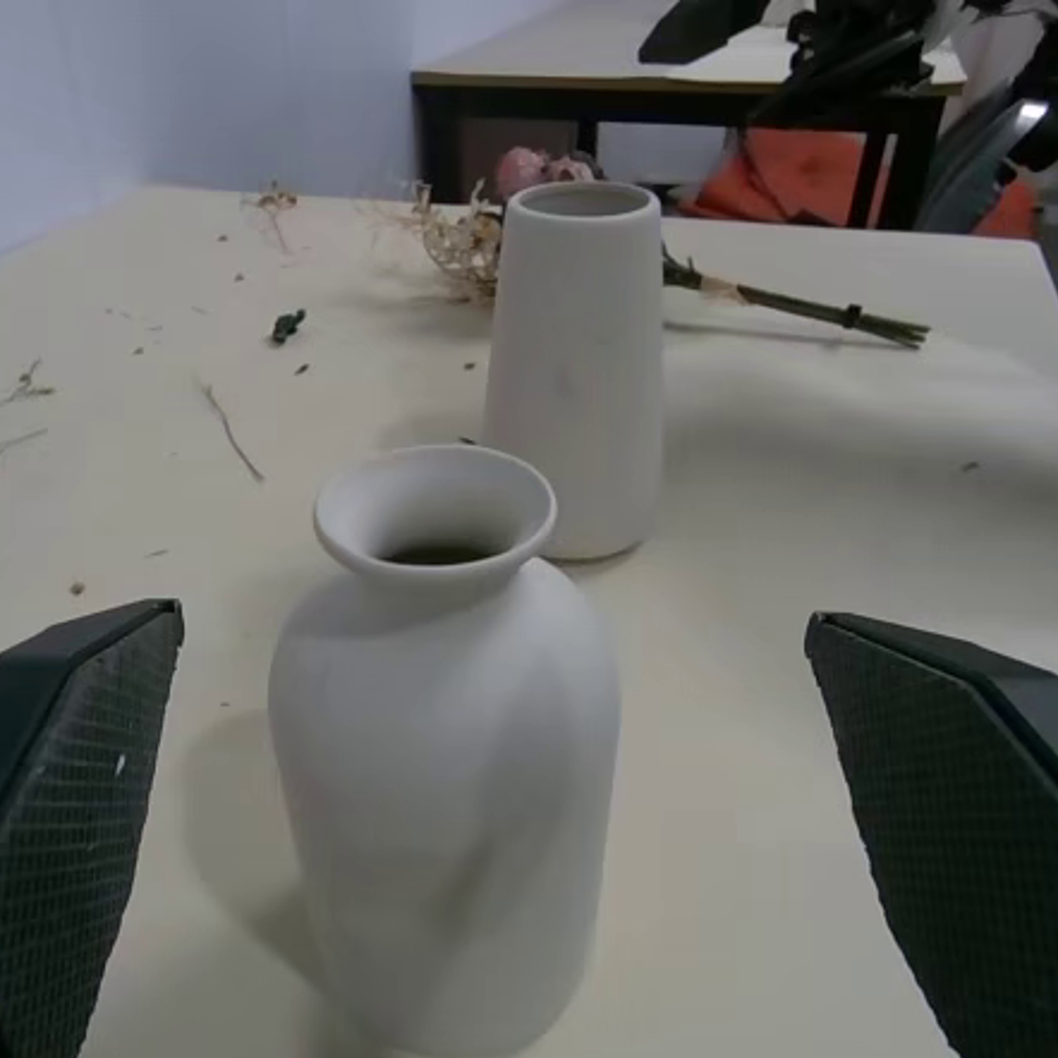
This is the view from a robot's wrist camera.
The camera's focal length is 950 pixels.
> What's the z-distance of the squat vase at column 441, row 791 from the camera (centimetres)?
17.3
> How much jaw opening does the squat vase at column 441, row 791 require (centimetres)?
6.8
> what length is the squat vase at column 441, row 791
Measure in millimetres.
138
